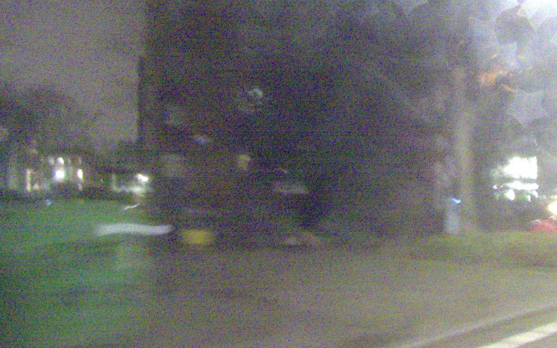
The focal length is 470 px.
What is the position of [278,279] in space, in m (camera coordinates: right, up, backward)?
(0.02, -1.95, -9.04)

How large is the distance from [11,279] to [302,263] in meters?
7.64

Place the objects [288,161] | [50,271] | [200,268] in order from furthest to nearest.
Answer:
[288,161] > [200,268] > [50,271]

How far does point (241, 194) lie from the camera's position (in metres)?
22.2

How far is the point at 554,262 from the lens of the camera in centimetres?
1007

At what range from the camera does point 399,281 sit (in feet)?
28.0

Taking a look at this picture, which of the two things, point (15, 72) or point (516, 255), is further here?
point (516, 255)

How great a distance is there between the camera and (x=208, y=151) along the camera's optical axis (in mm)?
22190

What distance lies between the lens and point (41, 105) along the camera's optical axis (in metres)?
74.6

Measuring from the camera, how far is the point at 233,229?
18.4 metres

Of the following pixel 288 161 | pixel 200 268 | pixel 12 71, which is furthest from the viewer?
pixel 288 161

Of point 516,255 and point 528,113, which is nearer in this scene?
point 516,255

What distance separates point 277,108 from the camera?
1585 centimetres

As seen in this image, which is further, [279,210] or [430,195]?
[430,195]

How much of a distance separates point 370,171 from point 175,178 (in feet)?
48.7

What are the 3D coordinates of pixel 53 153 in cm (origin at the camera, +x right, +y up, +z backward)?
(-3591, 293, -8183)

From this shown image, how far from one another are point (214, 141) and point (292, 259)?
11.6 metres

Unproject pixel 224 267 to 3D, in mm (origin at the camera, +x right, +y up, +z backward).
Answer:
(-1167, -1991, -10542)

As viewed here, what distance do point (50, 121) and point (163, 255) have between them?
220 ft

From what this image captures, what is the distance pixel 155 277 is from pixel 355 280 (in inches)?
153

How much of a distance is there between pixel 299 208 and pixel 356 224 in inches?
86.8

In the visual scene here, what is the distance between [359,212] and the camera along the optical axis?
1601 centimetres

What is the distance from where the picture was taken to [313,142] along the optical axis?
14.6m
